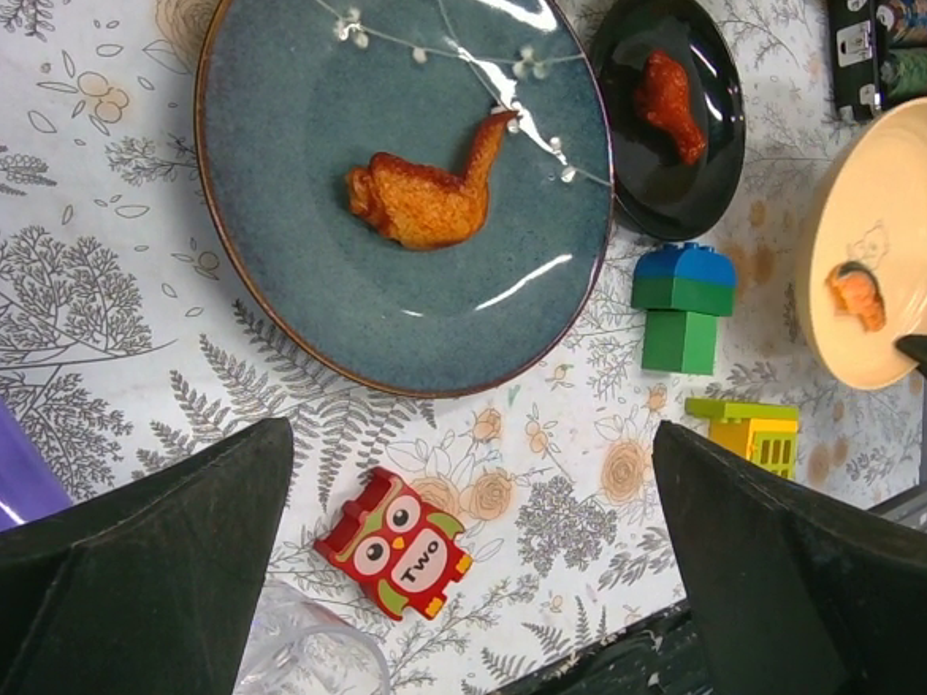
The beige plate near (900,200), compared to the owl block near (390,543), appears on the right side in the image.
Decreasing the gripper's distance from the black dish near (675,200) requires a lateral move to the right.
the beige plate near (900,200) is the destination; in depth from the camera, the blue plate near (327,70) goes farther
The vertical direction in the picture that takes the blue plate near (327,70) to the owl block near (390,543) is down.
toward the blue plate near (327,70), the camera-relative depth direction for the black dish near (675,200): closer
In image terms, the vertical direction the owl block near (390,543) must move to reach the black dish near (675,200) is up.
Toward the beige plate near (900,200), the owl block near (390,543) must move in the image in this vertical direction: up.
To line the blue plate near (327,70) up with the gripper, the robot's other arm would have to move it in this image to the right.
